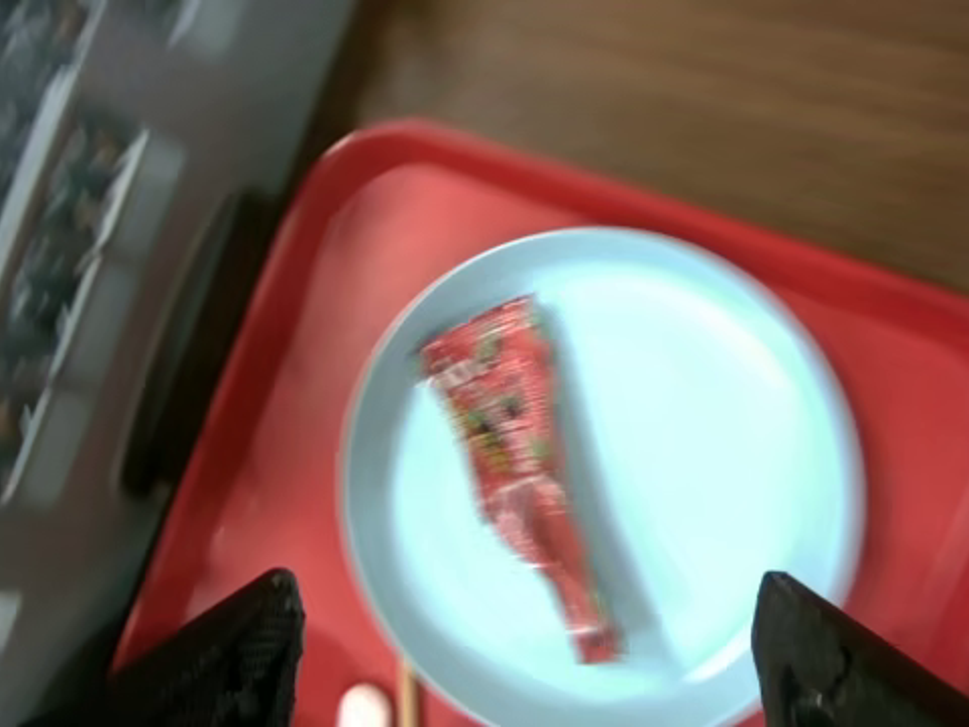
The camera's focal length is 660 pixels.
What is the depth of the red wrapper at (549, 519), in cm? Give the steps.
Actual size ~ 13.5 cm
Opposite edges: (472, 320), (605, 661)
Size in the image = sqrt((605 - 472)**2 + (661 - 320)**2) = 366 px
Distance from the camera = focal length * actual size / size in the image = 660 * 13.5 / 366 = 24.3 cm
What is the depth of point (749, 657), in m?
0.215
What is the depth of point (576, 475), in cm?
24.9
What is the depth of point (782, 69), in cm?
24.9
